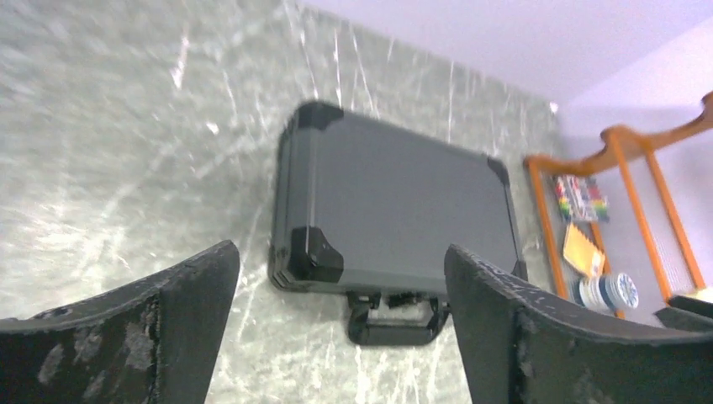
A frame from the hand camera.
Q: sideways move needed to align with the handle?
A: 20 mm right
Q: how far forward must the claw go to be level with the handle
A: ~69 mm
